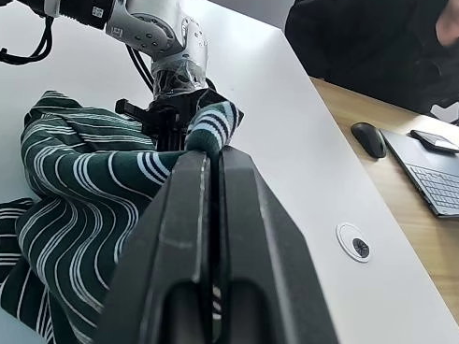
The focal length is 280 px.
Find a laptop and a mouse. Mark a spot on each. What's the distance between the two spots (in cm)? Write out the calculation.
Laptop: pixel (447, 182), depth ~ 70.5 cm
Mouse: pixel (368, 139), depth ~ 69.0 cm
Offset in the image plane ~ 23.2 cm
Depth offset = 70.5 - 69.0 = 1.5 cm
Distance = sqrt(offset in the image plane**2 + depth offset**2) = sqrt(23.2**2 + 1.5**2) = 23.2 cm
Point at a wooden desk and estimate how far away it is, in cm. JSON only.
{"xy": [436, 252], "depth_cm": 51.5}
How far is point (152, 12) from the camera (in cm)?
27.0
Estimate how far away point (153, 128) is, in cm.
28.2
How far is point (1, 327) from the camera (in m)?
0.22
